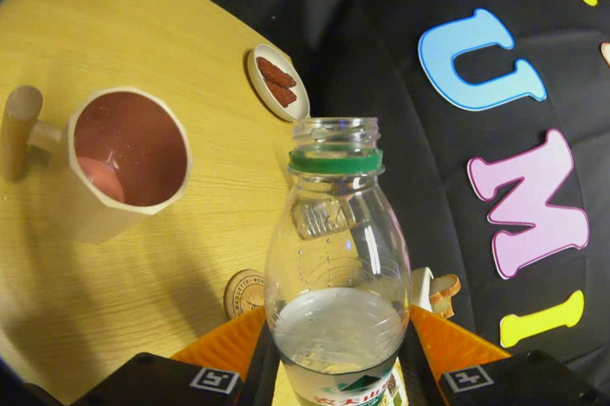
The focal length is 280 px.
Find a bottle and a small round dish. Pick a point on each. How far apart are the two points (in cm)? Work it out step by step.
Bottle: pixel (336, 258), depth ≈ 8.8 cm
Small round dish: pixel (297, 111), depth ≈ 62.9 cm
Difference in the image plane ≈ 25.6 cm
Depth difference = 62.9 − 8.8 = 54.1 cm
Total distance = √(difference in the image plane² + depth difference²) = √(25.6² + 54.1²) = 59.9 cm
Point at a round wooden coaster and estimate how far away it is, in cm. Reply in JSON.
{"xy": [240, 304], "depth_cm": 28.6}
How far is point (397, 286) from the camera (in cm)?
9.4
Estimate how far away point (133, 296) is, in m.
0.181
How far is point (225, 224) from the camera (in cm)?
34.0
